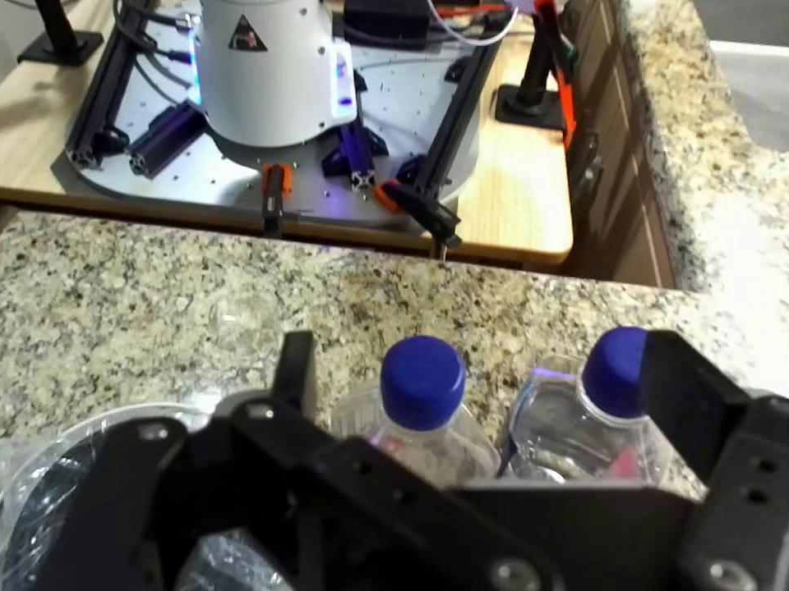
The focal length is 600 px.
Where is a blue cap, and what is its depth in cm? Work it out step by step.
Location: (422, 368)
Edges: (422, 336), (422, 430)
Size in pixels = 430 - 336 = 94 px
Real size ≈ 3.4 cm
Depth = focal length · real size / size in pixels = 600 · 3.4 / 94 = 21.7 cm
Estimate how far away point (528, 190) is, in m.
0.644
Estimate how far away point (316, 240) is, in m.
0.611
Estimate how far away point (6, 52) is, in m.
1.645
